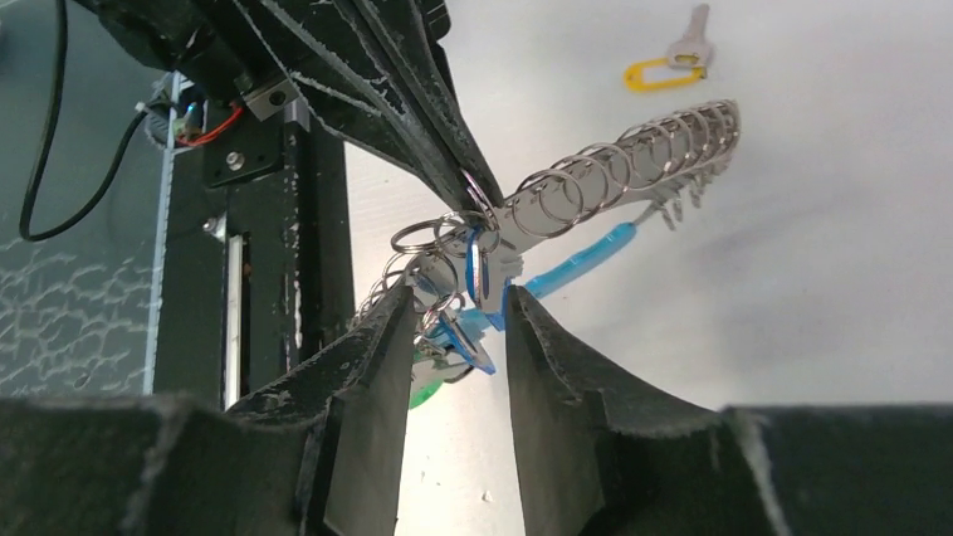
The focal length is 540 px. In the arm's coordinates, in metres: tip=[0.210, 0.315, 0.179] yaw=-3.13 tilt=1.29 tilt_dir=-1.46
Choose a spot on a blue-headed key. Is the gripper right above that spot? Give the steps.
Blue-headed key: at (477, 269)
Where the gripper would land: (465, 302)
Gap right in the image ~ 0.005 m
Gap up in the image ~ 0.008 m
Image right, in the arm's axes = (cos(yaw), sin(yaw)) = (cos(-3.13), sin(-3.13)) = (-1.000, -0.012)
Image up, in the arm's axes = (-sin(yaw), cos(yaw)) = (0.012, -1.000)
Move = gap right * image right + gap up * image up = 0.005 * (-1.000, -0.012) + 0.008 * (0.012, -1.000) = (-0.005, -0.008) m
Target = tip + move = (0.210, 0.315) + (-0.005, -0.008) = (0.205, 0.307) m
Length of the move = sqrt((-0.005)**2 + (-0.008)**2) = 0.009 m
Lined up (within 0.02 m)? 0.009 < 0.02, so yes
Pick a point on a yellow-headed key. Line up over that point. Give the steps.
Yellow-headed key: at (660, 73)
Where the gripper would land: (465, 302)
Gap right in the image ~ 0.077 m
Gap up in the image ~ 0.186 m
Image right, in the arm's axes = (cos(yaw), sin(yaw)) = (cos(-3.13), sin(-3.13)) = (-1.000, -0.012)
Image up, in the arm's axes = (-sin(yaw), cos(yaw)) = (0.012, -1.000)
Move = gap right * image right + gap up * image up = 0.077 * (-1.000, -0.012) + 0.186 * (0.012, -1.000) = (-0.075, -0.187) m
Target = tip + move = (0.210, 0.315) + (-0.075, -0.187) = (0.135, 0.128) m
Length of the move = sqrt((-0.075)**2 + (-0.187)**2) = 0.201 m
Lined up to begin with (within 0.02 m)? 0.201 >= 0.02, so no
